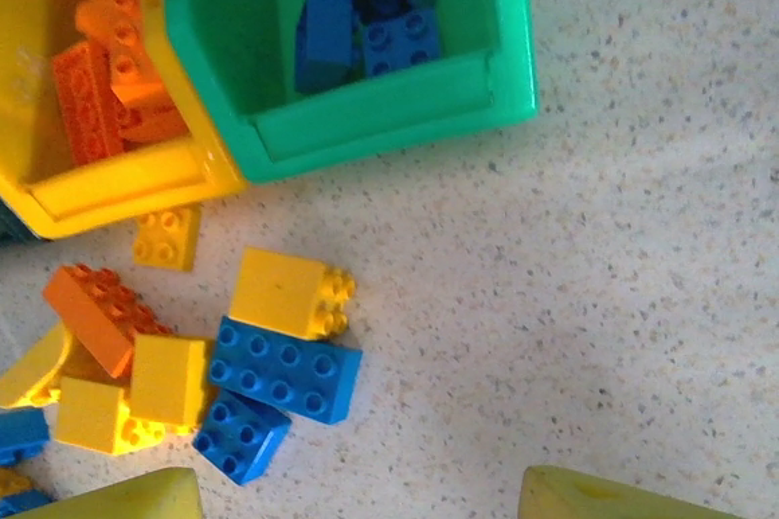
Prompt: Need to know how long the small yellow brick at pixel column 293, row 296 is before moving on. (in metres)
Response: 0.048 metres

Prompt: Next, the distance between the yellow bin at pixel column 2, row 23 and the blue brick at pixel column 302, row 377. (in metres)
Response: 0.223 metres

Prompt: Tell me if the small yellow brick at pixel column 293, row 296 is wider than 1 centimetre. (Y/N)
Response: Y

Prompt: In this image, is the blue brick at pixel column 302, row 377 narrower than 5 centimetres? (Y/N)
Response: Y

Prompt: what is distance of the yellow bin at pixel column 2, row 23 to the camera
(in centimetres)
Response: 25.0 centimetres

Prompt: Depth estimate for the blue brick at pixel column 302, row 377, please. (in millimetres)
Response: 221 millimetres

